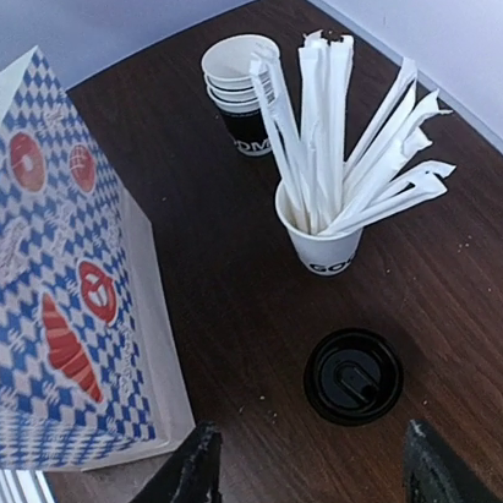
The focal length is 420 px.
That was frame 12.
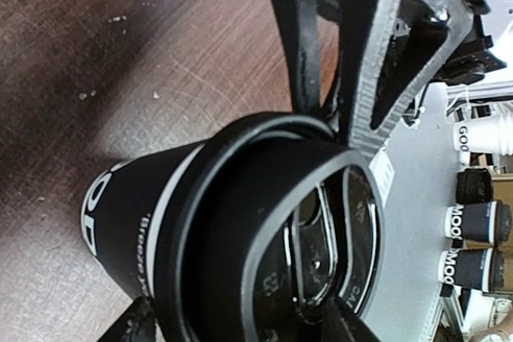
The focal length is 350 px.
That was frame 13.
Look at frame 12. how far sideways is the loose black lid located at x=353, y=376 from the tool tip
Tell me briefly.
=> Maybe 41 mm right.
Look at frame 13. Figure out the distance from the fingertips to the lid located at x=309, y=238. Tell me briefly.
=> About 31 mm.
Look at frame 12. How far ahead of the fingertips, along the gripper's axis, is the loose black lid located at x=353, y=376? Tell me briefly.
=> 215 mm along the approach axis.
